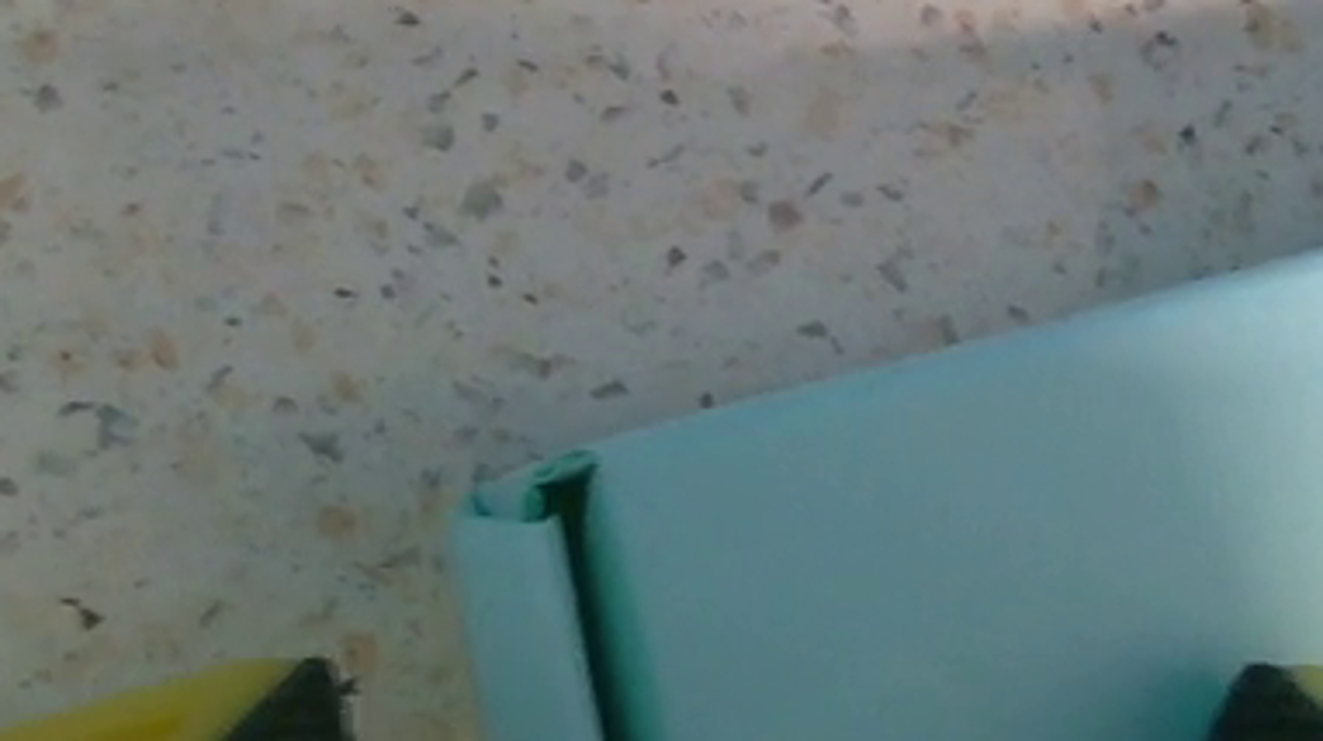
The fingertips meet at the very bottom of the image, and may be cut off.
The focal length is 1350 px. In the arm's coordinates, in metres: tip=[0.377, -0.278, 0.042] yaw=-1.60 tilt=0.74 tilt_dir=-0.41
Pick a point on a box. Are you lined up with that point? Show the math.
Box: at (1220, 555)
Going straight down, the gripper lands at: (787, 735)
Offset right in the picture ~ 0.029 m
Offset up in the picture ~ 0.013 m
Picture right, in the arm's axes = (cos(yaw), sin(yaw)) = (cos(-1.60), sin(-1.60)) = (-0.029, -1.000)
Picture up, in the arm's axes = (-sin(yaw), cos(yaw)) = (1.000, -0.029)
Move = offset right * picture right + offset up * picture up = 0.029 * (-0.029, -1.000) + 0.013 * (1.000, -0.029) = (0.012, -0.029) m
New position = tip + move = (0.377, -0.278) + (0.012, -0.029) = (0.389, -0.307) m
Length of the move = sqrt(0.012**2 + (-0.029)**2) = 0.031 m
Lined up (within 0.02 m)? 0.031 >= 0.02, so no
